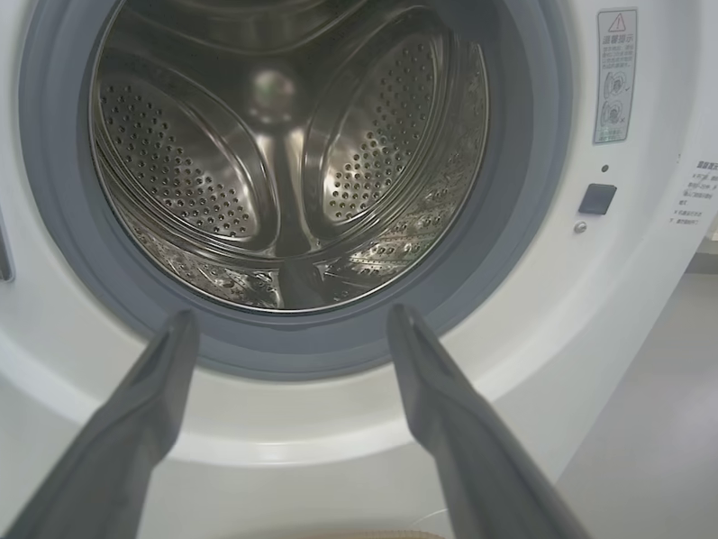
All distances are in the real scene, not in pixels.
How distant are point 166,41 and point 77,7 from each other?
0.355m

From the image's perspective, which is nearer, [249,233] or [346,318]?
[346,318]

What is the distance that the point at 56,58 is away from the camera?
203mm

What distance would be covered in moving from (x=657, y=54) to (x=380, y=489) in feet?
1.305

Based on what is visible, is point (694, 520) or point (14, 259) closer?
point (14, 259)

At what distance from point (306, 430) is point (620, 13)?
1.199 feet

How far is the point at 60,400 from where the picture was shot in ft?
0.942

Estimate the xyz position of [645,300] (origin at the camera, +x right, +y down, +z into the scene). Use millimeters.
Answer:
(225, 25, 373)

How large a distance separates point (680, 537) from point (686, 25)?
68.2 cm

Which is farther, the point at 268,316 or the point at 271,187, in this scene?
the point at 271,187

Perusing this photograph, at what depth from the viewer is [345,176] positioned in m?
0.642

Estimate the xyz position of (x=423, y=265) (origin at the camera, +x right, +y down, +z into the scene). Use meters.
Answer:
(0.054, -0.003, 0.382)

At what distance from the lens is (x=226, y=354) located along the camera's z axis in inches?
12.68

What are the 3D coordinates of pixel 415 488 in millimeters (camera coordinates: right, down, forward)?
(54, 212, 431)

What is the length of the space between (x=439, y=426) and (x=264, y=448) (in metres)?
0.329

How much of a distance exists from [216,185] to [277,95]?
14.5 cm

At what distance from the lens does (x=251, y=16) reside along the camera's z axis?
0.516 m

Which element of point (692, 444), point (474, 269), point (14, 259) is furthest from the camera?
point (692, 444)

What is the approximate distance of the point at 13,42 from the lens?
0.196 m

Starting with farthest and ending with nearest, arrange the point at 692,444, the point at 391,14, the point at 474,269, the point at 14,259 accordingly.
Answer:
the point at 692,444
the point at 391,14
the point at 474,269
the point at 14,259

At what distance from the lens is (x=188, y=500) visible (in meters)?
0.361

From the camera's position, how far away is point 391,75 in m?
0.592

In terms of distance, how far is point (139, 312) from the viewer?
0.286 meters
